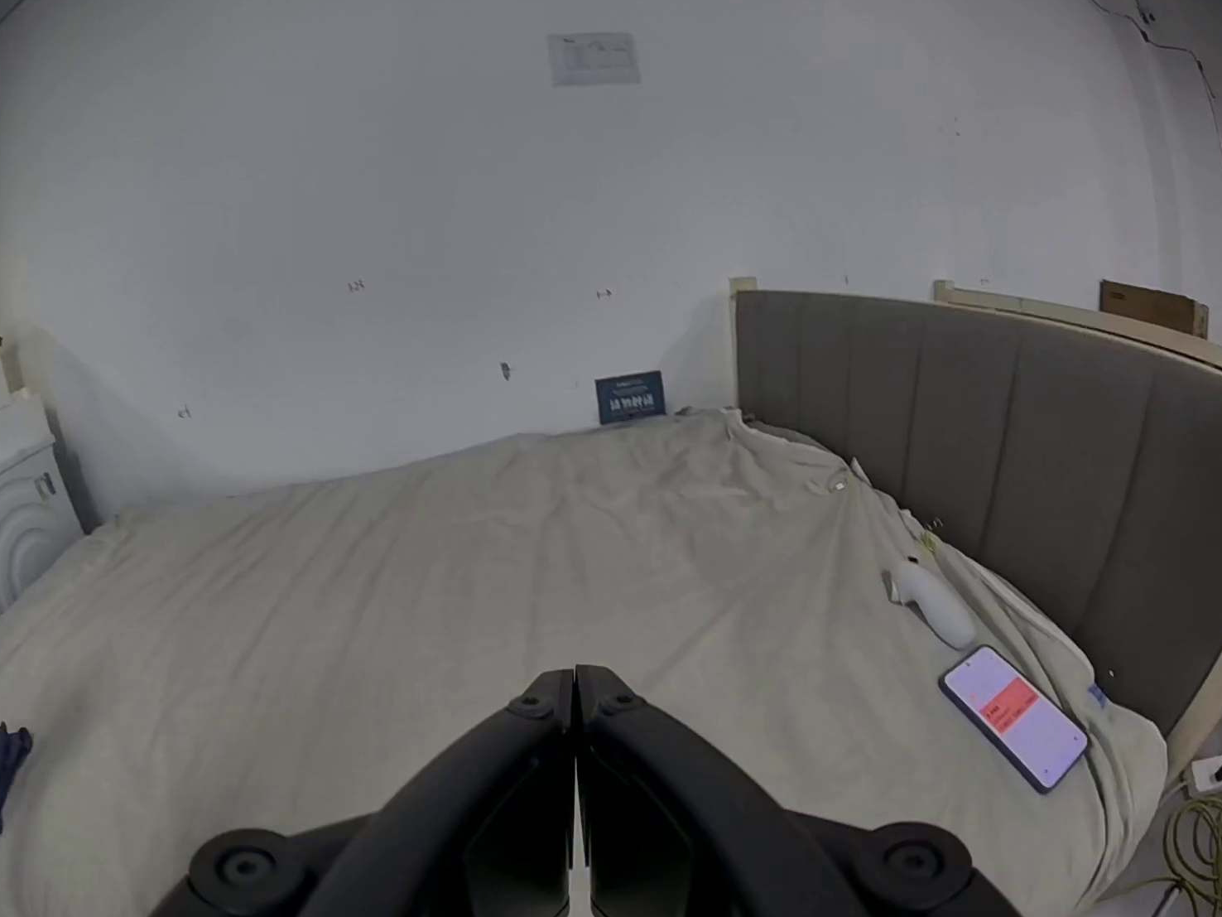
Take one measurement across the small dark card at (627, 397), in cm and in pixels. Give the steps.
Physical size ~ 17.6 cm
Edge pixels: (597, 402), (663, 392)
Size in the image = sqrt((663 - 597)**2 + (402 - 392)**2) = 67 px
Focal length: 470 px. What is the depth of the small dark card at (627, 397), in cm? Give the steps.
Distance = focal length * physical size / size in the image = 470 * 17.6 / 67 = 123.5 cm
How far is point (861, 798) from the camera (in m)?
0.26
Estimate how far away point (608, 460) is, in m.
0.93
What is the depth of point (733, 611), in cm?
48.1
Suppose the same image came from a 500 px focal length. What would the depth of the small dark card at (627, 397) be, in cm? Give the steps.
Distance = focal length * physical size / size in the image = 500 * 17.6 / 67 = 131.3 cm
